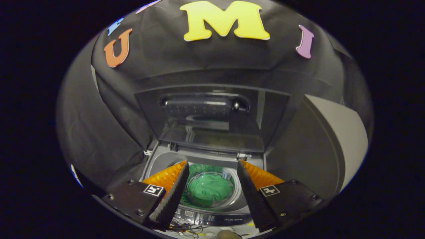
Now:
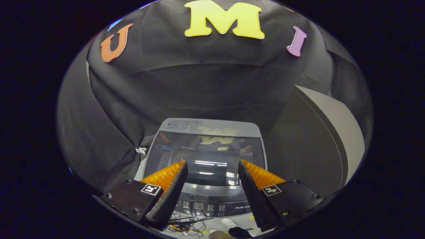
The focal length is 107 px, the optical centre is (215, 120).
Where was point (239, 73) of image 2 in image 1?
[246, 79]
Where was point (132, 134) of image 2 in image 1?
[140, 137]
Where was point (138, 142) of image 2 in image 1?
[147, 145]
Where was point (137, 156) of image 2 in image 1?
[145, 158]
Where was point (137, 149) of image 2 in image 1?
[145, 152]
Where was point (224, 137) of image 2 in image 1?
moved
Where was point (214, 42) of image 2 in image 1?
[215, 46]
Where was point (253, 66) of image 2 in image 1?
[260, 70]
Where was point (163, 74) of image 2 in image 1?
[167, 81]
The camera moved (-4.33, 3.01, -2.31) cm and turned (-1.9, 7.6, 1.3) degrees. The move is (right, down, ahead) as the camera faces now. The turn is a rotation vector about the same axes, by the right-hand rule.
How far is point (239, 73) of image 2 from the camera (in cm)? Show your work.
In image 1: (246, 79)
Lens distortion: too large to triangulate
Estimated depth: about 49.1 cm
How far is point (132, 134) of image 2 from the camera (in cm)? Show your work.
In image 1: (140, 137)
Lens distortion: too large to triangulate
Estimated depth: about 77.7 cm
